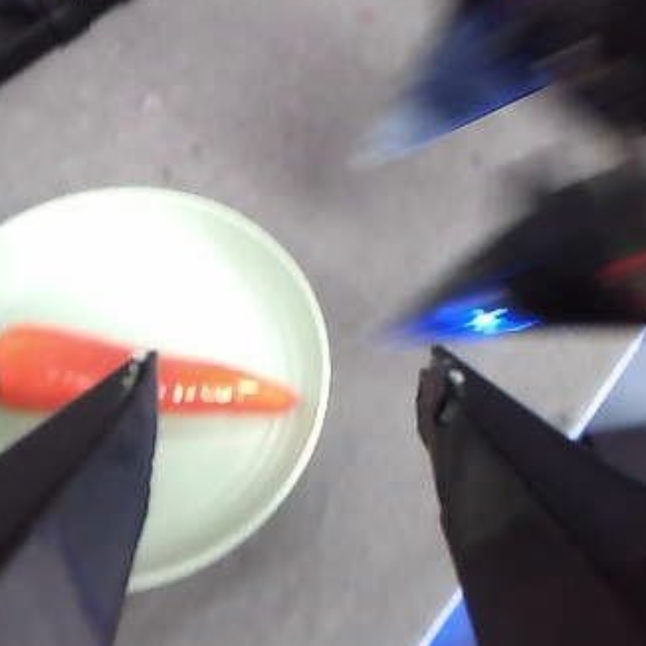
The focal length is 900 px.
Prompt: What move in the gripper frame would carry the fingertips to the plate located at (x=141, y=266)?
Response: Left: 7.9 centimetres, down: 12.8 centimetres, forward: 31.5 centimetres

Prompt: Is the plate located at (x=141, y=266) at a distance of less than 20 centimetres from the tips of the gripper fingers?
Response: No

